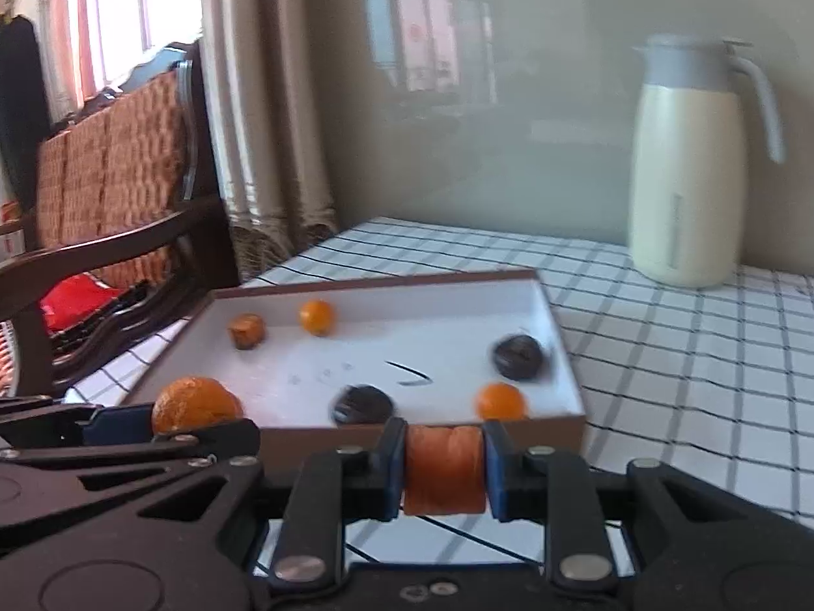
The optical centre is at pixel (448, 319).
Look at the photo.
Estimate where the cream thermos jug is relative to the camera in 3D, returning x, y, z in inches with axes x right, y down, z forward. (9.5, -6.8, 16.2)
